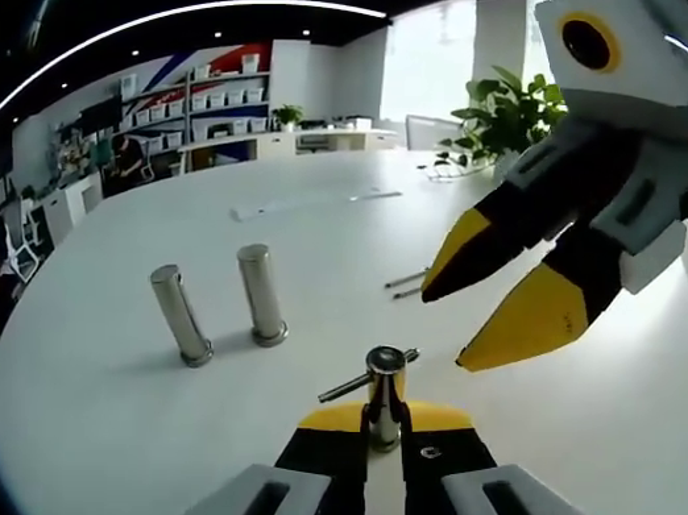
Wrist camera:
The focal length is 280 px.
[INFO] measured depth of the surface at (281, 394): 14 cm
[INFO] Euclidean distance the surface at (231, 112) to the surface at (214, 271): 515 cm
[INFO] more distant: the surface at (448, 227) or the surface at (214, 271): the surface at (448, 227)
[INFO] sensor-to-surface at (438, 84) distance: 299 cm
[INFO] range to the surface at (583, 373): 13 cm
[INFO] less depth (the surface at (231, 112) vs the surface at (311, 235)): the surface at (311, 235)
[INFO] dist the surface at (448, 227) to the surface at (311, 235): 19 cm
